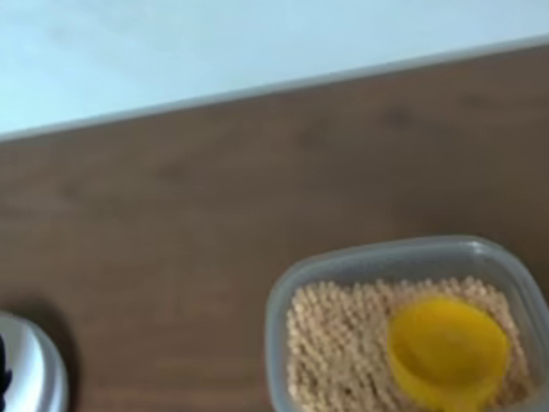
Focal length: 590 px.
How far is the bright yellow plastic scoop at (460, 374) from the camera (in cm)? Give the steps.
Real span ≈ 5.8 cm
Endpoints: (389, 358), (499, 383)
Apparent span = √((499 − 389)² + (383 − 358)²) = 113 px
Depth = focal length × real span ÷ apparent span = 590 × 5.8 ÷ 113 = 30.3 cm
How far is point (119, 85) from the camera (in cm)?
64.0
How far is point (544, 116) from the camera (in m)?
0.550
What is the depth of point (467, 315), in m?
0.339
